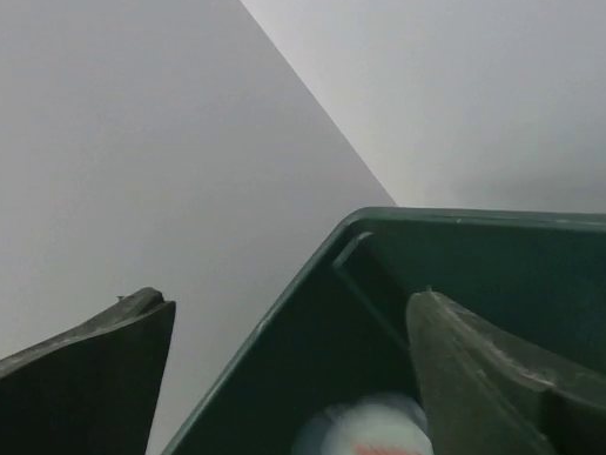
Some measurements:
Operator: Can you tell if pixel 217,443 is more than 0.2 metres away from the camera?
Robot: yes
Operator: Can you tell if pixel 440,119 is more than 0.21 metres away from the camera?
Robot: yes
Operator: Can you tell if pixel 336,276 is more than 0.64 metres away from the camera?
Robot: no
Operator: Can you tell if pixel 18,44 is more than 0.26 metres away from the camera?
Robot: yes
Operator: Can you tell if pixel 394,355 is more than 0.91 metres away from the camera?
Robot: no
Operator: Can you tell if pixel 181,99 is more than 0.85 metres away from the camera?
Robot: no
